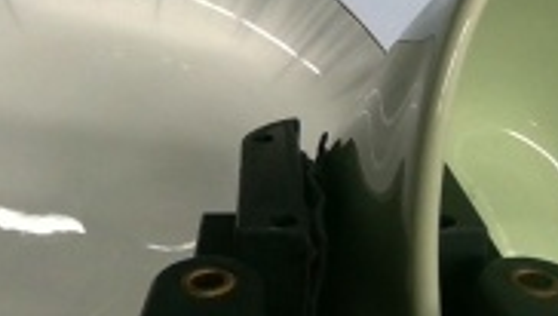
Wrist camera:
Which is the far one, point (x=121, y=225) or point (x=406, y=259)? Tell me briefly.
point (x=121, y=225)
which is deeper point (x=75, y=41) or point (x=535, y=102)
Tell me briefly.
Point (x=75, y=41) lies farther out.
So which is further, point (x=170, y=225) or point (x=234, y=292)? Tell me briefly.
I think point (x=170, y=225).
does point (x=53, y=237) sit further than 39 centimeters away from the lens
Reply YES or NO.
NO.
How distant is point (x=234, y=292) from point (x=53, y=237)? Tell me briefly.
Looks like 11.3 centimeters.
